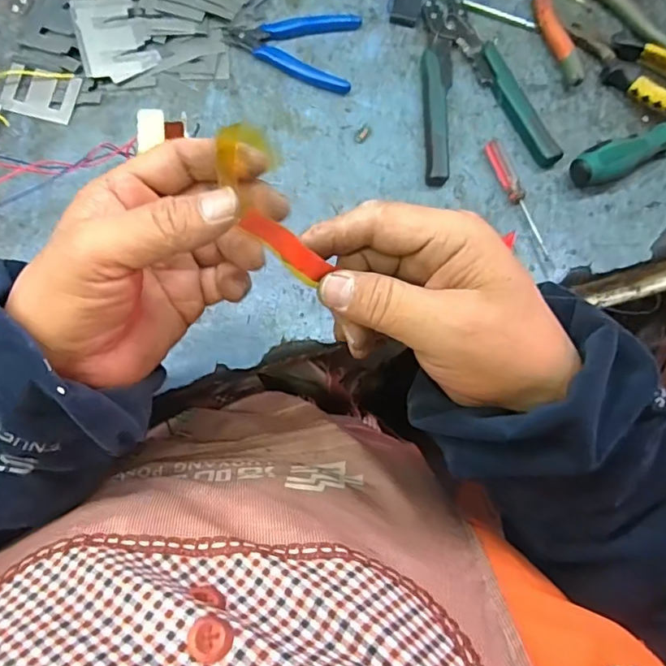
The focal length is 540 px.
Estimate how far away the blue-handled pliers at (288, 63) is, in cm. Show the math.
Edges: (229, 32), (350, 91)
Actual span across the line of sight ≈ 12.1 cm
Span in the image = √((350 − 229)² + (91 − 32)²) = 135 px
Depth = focal length × actual span / span in the image = 540 × 12.1 / 135 = 48.4 cm
